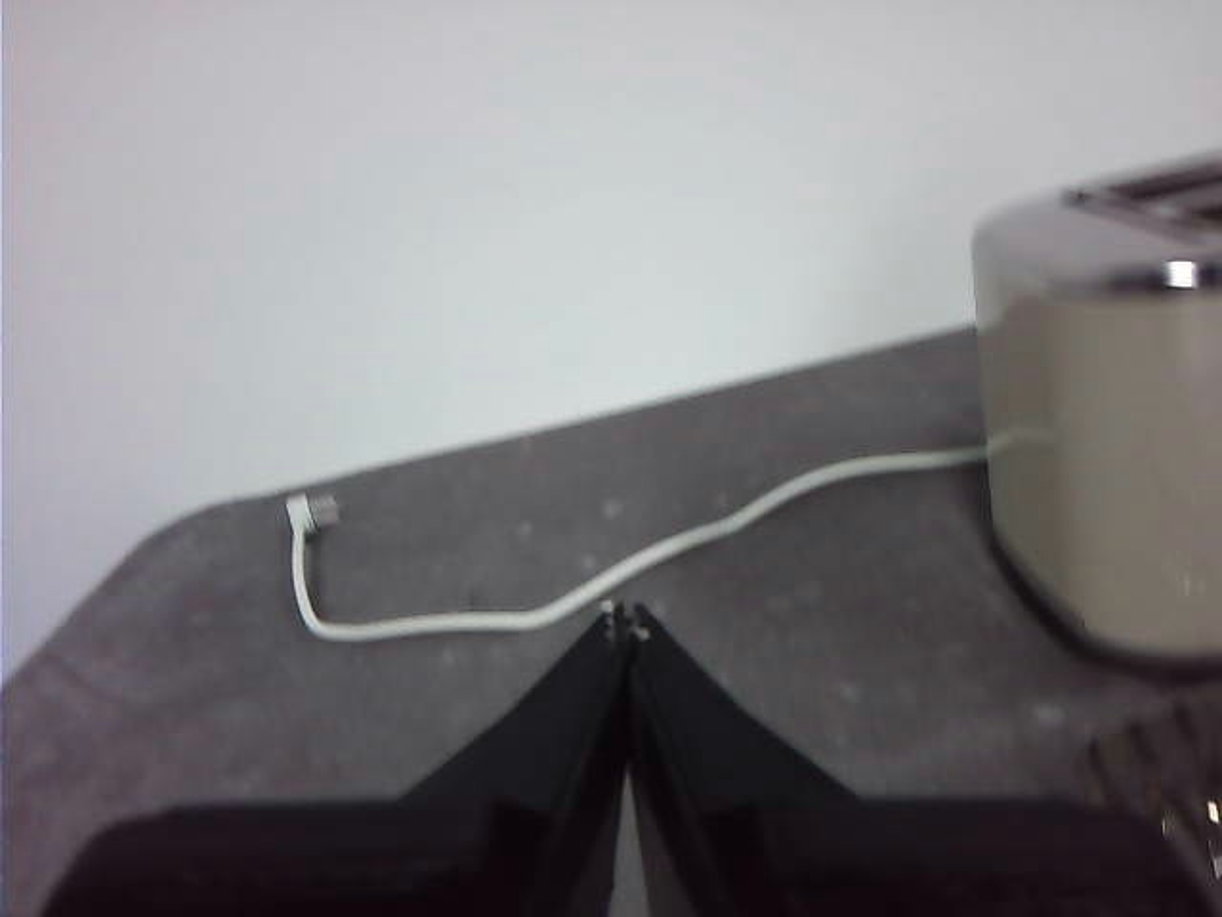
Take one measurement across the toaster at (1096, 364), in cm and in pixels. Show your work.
Physical span ≈ 20.3 cm
Edges: (1096, 180), (1096, 640)
Apparent span = 640 - 180 = 460 px
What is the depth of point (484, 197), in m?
0.71
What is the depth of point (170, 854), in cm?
5.4
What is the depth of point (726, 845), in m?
0.07
